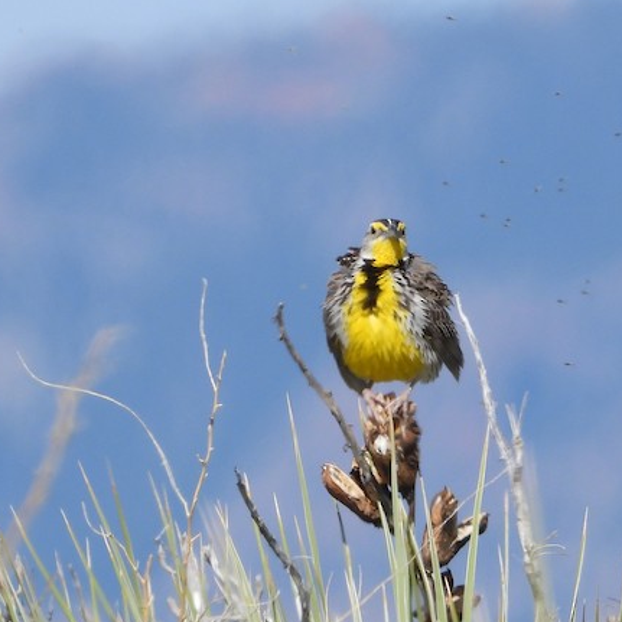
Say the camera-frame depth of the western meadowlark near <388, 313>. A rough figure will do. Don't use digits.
two hundred seventy-four centimetres
